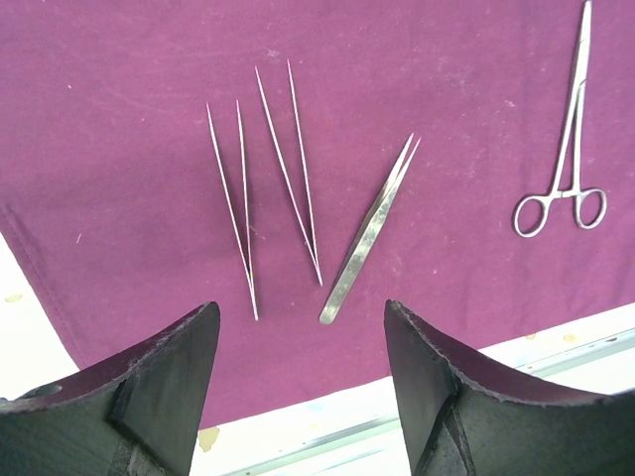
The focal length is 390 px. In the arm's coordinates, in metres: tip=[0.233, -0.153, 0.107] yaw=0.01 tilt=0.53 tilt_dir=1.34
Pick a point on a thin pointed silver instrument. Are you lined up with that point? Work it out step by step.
Thin pointed silver instrument: pixel (373, 222)
Spot straight below the gripper: (287, 233)
Offset right in the picture ≈ 0.051 m
Offset up in the picture ≈ 0.007 m
Picture right, in the arm's axes = (cos(yaw), sin(yaw)) = (cos(0.01), sin(0.01)) = (1.000, 0.010)
Picture up, in the arm's axes = (-sin(yaw), cos(yaw)) = (-0.010, 1.000)
Move = offset right × picture right + offset up × picture up = 0.051 × (1.000, 0.010) + 0.007 × (-0.010, 1.000) = (0.051, 0.008) m
Goal = tip + move = (0.233, -0.153) + (0.051, 0.008) = (0.284, -0.145) m
Distance to move = √(0.051² + 0.008²) = 0.052 m
Lined up (within 0.02 m)? 0.052 ≥ 0.02, so no
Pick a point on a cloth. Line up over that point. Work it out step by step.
Cloth: pixel (115, 223)
Spot straight below the gripper: (287, 233)
Offset right in the picture ≈ -0.097 m
Offset up in the picture ≈ 0.010 m
Picture right, in the arm's axes = (cos(yaw), sin(yaw)) = (cos(0.01), sin(0.01)) = (1.000, 0.010)
Picture up, in the arm's axes = (-sin(yaw), cos(yaw)) = (-0.010, 1.000)
Move = offset right × picture right + offset up × picture up = -0.097 × (1.000, 0.010) + 0.010 × (-0.010, 1.000) = (-0.097, 0.009) m
Goal = tip + move = (0.233, -0.153) + (-0.097, 0.009) = (0.136, -0.144) m
Distance to move = √((-0.097)² + 0.009²) = 0.097 m
Lined up already (within 0.02 m)? 0.097 ≥ 0.02, so no
